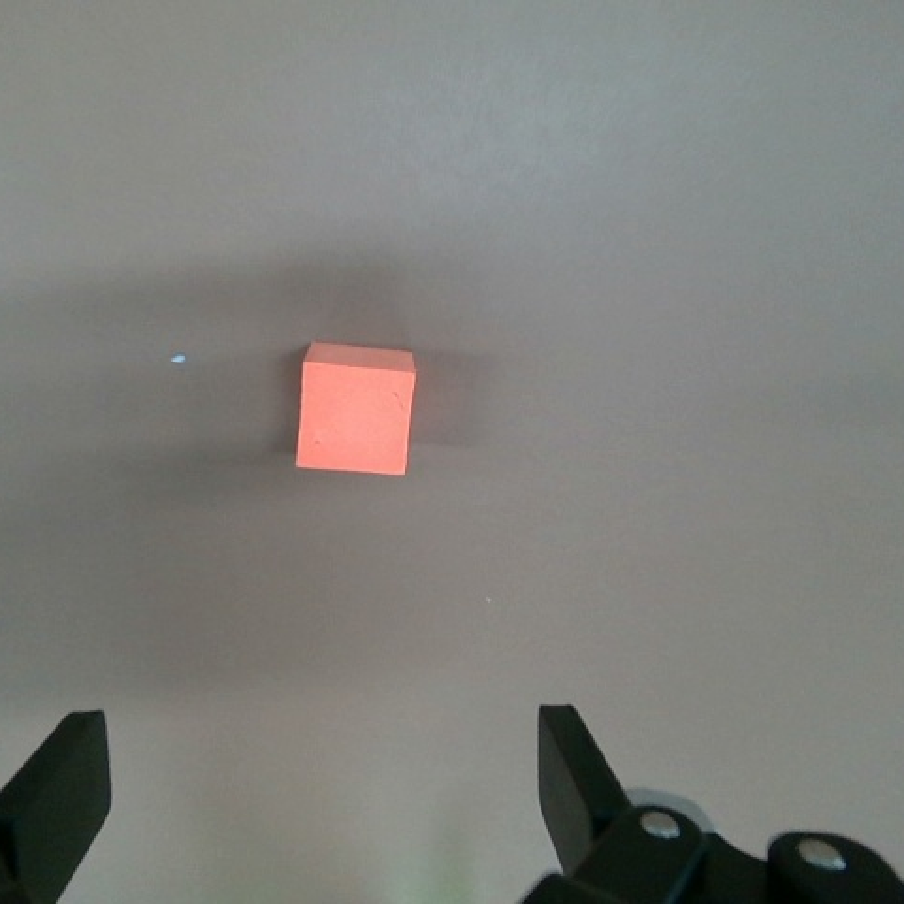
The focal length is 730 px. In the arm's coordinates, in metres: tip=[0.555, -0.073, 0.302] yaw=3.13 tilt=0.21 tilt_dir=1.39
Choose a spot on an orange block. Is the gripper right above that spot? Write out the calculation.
Orange block: at (356, 409)
Going straight down, the gripper lands at: (362, 418)
Gap right in the image ~ -0.003 m
Gap up in the image ~ 0.005 m
Image right, in the arm's axes = (cos(yaw), sin(yaw)) = (cos(3.13), sin(3.13)) = (-1.000, 0.012)
Image up, in the arm's axes = (-sin(yaw), cos(yaw)) = (-0.012, -1.000)
Move = gap right * image right + gap up * image up = -0.003 * (-1.000, 0.012) + 0.005 * (-0.012, -1.000) = (0.003, -0.005) m
Goal = tip + move = (0.555, -0.073) + (0.003, -0.005) = (0.558, -0.078) m
Distance to move = sqrt(0.003**2 + (-0.005)**2) = 0.006 m
Lined up (within 0.02 m)? 0.006 < 0.02, so yes
